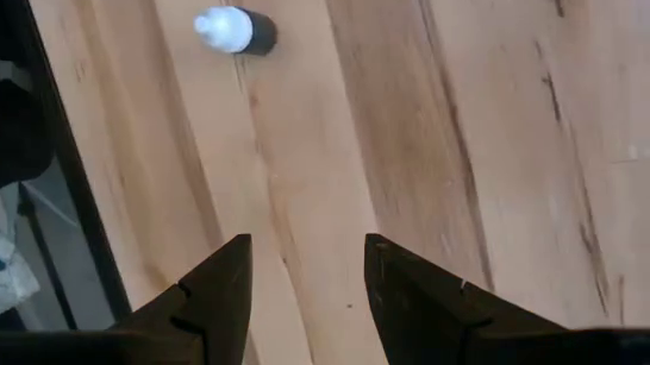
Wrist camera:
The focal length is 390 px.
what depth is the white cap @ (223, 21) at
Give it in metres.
0.148 metres from the camera.
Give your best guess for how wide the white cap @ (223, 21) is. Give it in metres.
About 0.017 metres, judging by the image.
